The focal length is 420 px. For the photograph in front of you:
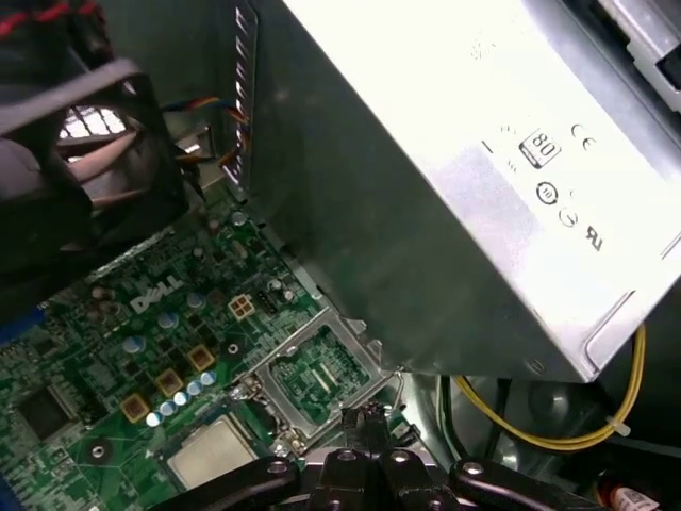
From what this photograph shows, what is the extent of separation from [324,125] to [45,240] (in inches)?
3.61

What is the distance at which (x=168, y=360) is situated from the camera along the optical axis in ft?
0.688

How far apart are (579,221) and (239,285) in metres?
0.167

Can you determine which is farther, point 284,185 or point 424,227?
point 284,185

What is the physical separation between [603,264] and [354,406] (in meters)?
0.150

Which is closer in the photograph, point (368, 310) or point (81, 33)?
point (81, 33)

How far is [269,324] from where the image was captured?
0.741ft

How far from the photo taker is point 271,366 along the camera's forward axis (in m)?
0.221

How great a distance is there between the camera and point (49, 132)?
0.101 metres

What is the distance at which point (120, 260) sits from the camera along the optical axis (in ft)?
0.709

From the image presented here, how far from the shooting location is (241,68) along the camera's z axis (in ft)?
0.485

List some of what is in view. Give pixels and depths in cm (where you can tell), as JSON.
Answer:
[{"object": "yellow cable", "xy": [555, 444]}, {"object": "big grey boxy power supply", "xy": [458, 212], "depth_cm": 10.3}, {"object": "cpu", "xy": [214, 457], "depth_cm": 19.9}]

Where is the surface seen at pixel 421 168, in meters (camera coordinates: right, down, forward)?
(0.020, -0.023, 0.104)

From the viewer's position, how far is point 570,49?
0.124 metres

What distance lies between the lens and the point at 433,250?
12.0cm

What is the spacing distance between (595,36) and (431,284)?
9.0 cm

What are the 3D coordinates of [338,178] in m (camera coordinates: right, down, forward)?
(-0.001, -0.028, 0.141)

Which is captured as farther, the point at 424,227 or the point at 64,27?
the point at 424,227
